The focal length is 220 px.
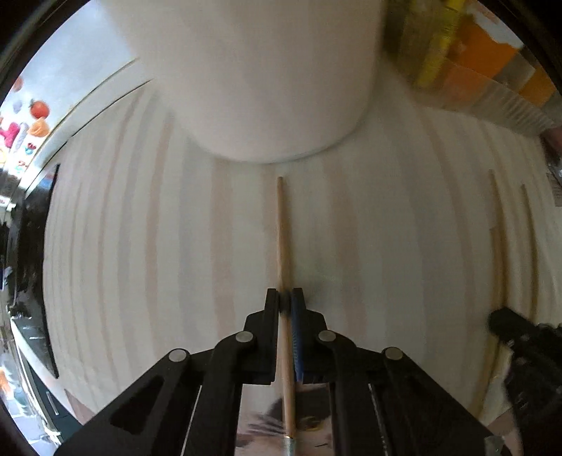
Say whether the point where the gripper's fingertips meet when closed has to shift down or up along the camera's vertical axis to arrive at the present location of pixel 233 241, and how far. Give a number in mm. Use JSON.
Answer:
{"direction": "up", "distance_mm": 32}

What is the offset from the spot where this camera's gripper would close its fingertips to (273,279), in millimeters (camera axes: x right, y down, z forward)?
(-8, -7, 9)

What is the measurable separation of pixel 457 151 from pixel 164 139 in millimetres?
280

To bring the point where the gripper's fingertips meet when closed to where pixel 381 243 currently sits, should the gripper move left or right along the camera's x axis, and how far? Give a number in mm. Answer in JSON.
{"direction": "right", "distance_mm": 65}

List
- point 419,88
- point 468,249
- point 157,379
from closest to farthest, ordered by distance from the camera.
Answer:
point 157,379
point 468,249
point 419,88

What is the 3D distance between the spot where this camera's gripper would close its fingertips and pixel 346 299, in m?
0.04

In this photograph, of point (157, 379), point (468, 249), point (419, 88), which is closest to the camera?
point (157, 379)

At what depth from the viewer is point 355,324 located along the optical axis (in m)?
0.13

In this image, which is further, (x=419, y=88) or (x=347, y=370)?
(x=419, y=88)

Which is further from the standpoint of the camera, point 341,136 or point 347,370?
point 341,136

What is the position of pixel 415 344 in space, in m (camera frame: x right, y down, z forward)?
(0.093, 0.077, 0.120)

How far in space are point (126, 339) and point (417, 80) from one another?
15.68 inches

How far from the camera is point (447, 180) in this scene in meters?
0.14

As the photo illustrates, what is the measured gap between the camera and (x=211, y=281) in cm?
14.4

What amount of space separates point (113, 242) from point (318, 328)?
201 mm

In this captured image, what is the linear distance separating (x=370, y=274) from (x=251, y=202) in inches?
3.76

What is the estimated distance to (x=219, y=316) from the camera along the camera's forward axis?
0.14 metres

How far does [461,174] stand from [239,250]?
7.75 inches

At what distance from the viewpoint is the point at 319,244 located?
0.460 feet

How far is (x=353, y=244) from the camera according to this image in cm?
13.8

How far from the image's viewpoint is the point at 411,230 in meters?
0.13

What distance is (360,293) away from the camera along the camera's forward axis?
5.20 inches

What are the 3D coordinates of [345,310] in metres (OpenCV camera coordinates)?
(0.039, 0.048, 0.131)

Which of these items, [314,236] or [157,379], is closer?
[157,379]

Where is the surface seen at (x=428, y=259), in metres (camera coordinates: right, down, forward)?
(0.103, 0.016, 0.130)

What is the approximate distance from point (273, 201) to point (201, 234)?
5.8 centimetres

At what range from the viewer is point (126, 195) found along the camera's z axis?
0.17 meters
